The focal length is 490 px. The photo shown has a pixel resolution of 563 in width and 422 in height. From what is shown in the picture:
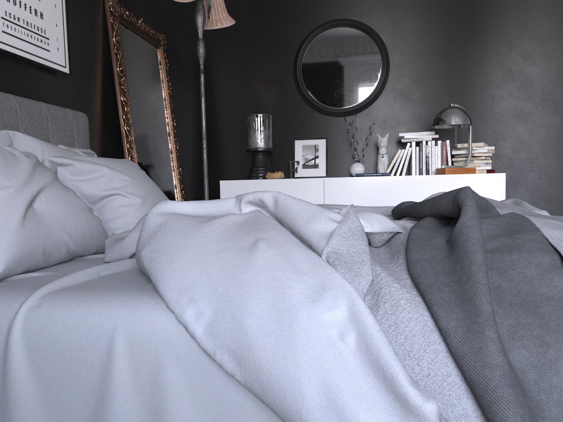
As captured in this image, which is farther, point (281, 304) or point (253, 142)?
point (253, 142)

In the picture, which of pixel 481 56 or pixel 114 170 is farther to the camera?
pixel 481 56

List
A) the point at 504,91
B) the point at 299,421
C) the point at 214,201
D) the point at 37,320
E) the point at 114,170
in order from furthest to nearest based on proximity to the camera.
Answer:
the point at 504,91 → the point at 114,170 → the point at 214,201 → the point at 37,320 → the point at 299,421

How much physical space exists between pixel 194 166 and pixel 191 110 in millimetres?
573

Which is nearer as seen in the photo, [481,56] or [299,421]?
[299,421]

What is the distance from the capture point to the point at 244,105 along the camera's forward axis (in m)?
4.91

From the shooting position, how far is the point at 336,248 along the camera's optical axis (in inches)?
45.3

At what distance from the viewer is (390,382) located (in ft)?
2.82

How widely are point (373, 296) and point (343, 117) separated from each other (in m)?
3.92

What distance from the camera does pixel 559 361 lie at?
2.76 feet

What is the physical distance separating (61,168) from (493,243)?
1.76m

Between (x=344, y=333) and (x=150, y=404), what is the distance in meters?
0.49

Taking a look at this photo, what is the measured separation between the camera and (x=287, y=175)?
489 cm

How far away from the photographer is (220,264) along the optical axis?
1.14m

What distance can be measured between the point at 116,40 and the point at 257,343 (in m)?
3.14

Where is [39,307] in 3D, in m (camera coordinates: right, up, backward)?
(-0.57, -0.21, -1.16)

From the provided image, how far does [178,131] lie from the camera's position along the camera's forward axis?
4831 mm

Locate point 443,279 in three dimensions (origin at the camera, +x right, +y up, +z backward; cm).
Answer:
(34, -12, -101)

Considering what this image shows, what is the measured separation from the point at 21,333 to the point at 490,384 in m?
1.01

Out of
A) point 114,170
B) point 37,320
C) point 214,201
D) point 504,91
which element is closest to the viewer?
point 37,320

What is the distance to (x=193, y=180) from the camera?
505cm

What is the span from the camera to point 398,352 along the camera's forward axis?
0.94 meters

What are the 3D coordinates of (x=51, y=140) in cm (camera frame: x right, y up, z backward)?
(-121, 42, -256)
